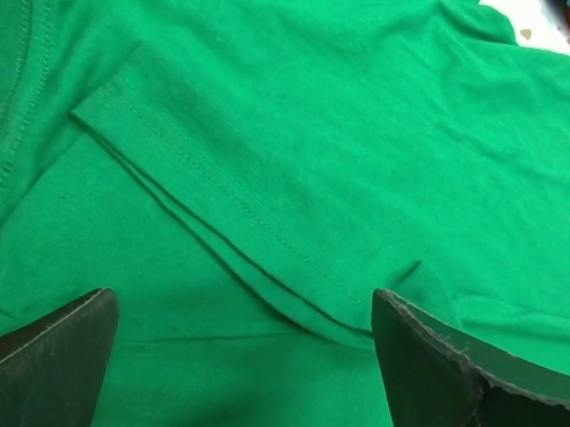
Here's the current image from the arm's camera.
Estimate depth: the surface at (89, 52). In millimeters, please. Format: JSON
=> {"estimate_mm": 167}
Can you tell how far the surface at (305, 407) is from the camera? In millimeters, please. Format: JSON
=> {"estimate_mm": 174}
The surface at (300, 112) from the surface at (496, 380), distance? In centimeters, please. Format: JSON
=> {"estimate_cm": 15.5}
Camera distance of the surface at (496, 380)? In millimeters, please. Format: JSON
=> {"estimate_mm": 76}
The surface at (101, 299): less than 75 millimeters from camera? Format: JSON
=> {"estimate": false}
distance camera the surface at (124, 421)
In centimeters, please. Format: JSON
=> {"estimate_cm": 13.9}
